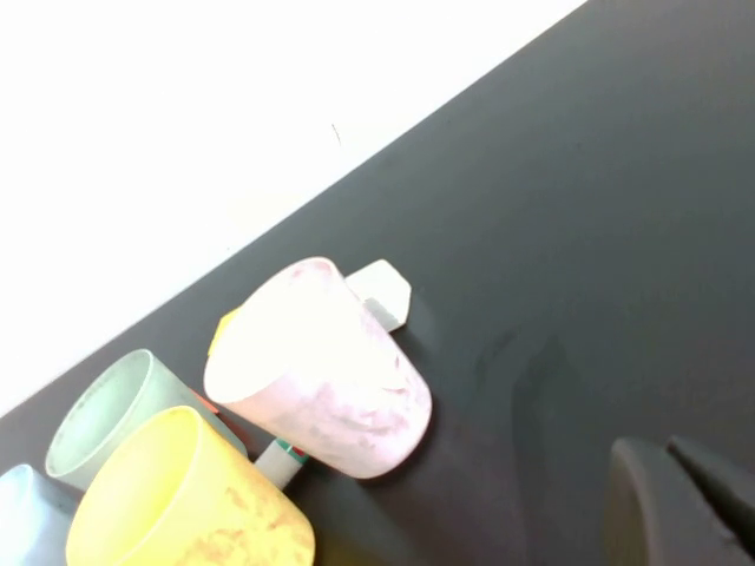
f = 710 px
Measured end to end, the pink cup seen at x=325, y=372 is approximately 9.0 centimeters.
The breadth of the pink cup seen at x=325, y=372 is about 5.9 centimeters.
In this image, the depth of the yellow cup seen at x=189, y=500 is roughly 22.7 centimeters.
The camera is separated from the pink cup seen at x=325, y=372 by 24.3 centimeters.
